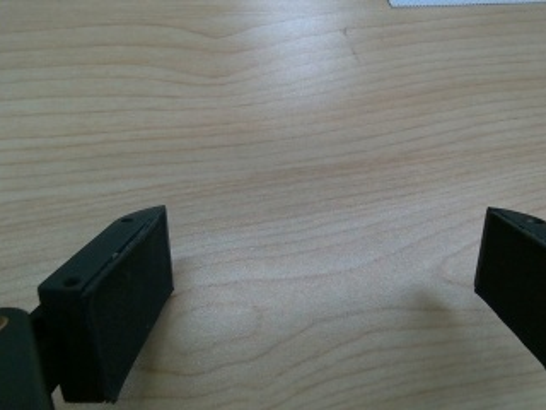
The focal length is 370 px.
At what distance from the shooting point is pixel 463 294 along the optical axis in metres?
0.106

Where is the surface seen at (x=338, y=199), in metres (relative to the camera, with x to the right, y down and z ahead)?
(0.022, -0.002, 0.121)

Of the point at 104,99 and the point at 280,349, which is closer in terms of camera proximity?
the point at 280,349

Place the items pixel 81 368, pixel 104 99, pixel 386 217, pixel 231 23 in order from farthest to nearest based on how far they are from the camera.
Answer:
pixel 231 23, pixel 104 99, pixel 386 217, pixel 81 368

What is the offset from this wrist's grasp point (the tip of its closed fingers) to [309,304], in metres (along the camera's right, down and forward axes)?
(-0.005, 0.020, -0.010)

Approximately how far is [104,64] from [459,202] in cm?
14.2

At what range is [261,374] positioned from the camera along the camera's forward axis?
0.093m

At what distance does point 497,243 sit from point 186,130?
0.102 meters

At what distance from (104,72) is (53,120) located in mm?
28

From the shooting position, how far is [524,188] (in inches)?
4.96

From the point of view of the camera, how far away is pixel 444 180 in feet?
0.414

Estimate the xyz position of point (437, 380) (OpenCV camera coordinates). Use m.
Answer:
(0.043, 0.046, 0.094)

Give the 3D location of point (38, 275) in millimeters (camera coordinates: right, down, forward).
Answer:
(-64, 20, 105)

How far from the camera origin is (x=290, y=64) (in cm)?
15.3

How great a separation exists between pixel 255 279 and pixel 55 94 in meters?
0.102

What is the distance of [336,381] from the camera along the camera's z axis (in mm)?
93

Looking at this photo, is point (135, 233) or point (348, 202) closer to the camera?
point (135, 233)

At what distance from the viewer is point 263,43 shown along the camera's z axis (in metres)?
0.159

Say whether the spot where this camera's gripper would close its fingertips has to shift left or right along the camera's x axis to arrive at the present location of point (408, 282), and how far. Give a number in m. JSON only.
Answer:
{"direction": "right", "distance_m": 0.025}

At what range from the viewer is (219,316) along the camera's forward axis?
0.100 metres

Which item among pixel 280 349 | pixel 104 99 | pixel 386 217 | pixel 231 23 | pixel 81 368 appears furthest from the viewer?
pixel 231 23

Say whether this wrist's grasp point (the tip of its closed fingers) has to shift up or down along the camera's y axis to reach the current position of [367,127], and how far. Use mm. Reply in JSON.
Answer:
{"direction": "up", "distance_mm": 37}

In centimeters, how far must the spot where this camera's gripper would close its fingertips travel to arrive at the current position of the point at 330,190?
1.6

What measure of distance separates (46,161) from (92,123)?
0.065 feet

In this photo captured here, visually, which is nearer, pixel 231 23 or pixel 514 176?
pixel 514 176

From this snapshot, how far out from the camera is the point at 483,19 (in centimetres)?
17.7

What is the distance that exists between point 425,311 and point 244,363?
2.05 inches
